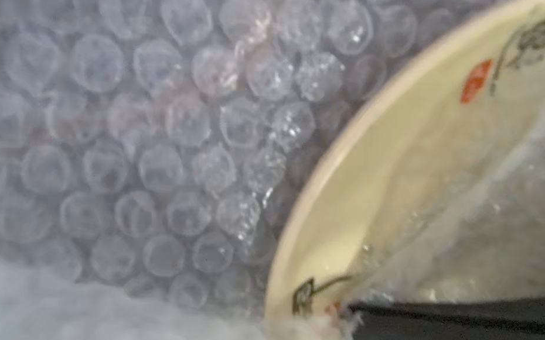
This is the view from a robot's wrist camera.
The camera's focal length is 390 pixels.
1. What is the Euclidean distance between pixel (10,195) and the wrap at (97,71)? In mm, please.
It's about 30 millimeters.
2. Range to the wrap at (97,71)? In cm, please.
Somewhere near 7.9 centimeters.
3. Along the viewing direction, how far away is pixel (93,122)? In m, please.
Roughly 0.082 meters.
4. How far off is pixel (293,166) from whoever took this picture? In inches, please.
Approximately 3.9 inches.
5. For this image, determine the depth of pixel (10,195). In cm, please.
Estimated at 8.2 centimeters.
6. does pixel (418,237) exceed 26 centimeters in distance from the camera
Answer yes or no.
No
